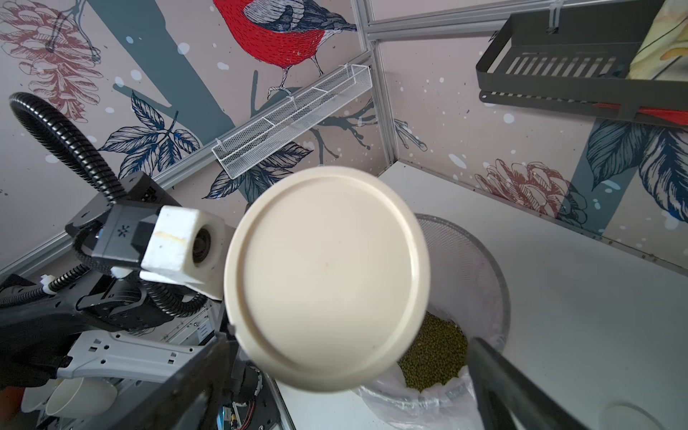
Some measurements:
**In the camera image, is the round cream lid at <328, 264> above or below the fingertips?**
In the camera image, the round cream lid at <328, 264> is above the fingertips.

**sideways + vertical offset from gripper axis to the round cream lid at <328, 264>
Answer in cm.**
Go 0.7 cm left and 2.7 cm up.

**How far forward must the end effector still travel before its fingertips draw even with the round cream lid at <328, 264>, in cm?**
Around 1.6 cm forward.

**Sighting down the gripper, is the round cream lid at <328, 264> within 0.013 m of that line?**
no

